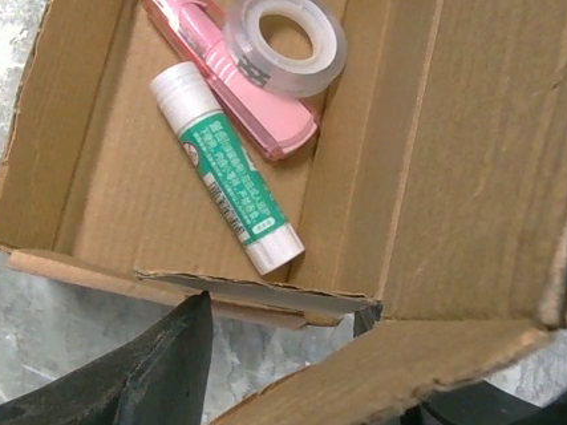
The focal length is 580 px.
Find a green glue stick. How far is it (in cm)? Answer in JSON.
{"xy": [238, 190], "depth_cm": 20.9}
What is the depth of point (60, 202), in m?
0.21
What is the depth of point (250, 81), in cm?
21.9
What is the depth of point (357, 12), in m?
0.23
